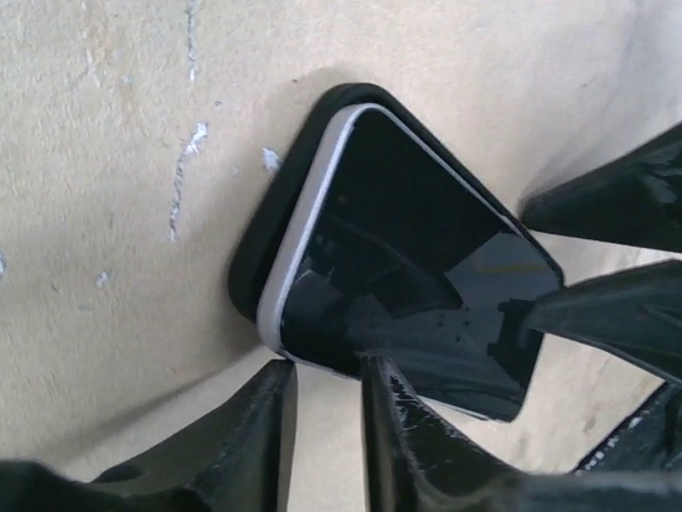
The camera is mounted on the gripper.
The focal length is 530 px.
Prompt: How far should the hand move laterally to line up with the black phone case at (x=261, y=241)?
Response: 1.9 cm left

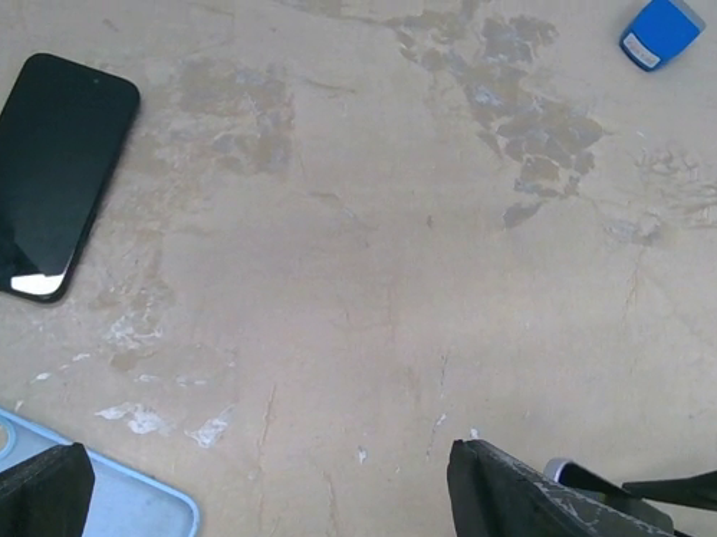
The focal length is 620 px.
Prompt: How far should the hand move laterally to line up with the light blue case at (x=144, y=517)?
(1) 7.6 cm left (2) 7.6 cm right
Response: 1

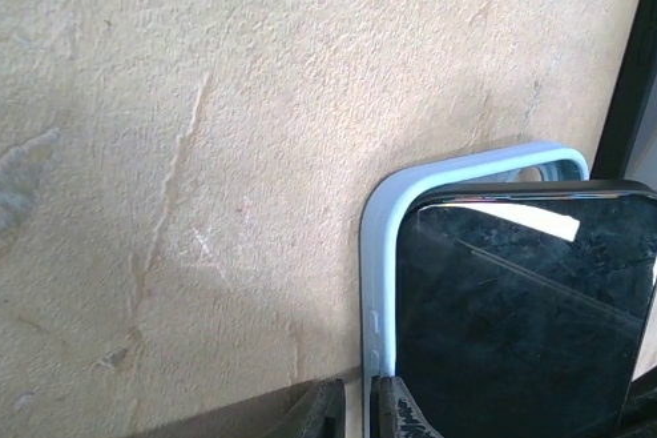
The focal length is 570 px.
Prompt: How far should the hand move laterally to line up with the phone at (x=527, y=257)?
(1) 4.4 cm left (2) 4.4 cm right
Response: 2

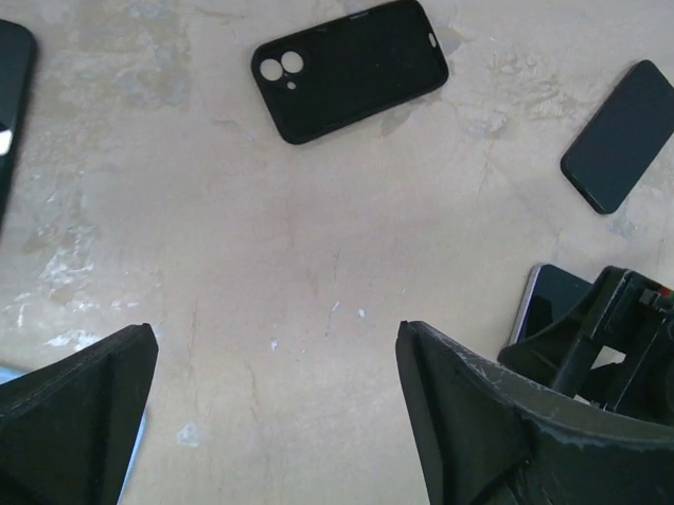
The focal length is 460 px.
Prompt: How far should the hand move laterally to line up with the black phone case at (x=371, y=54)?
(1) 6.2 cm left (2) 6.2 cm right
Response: 2

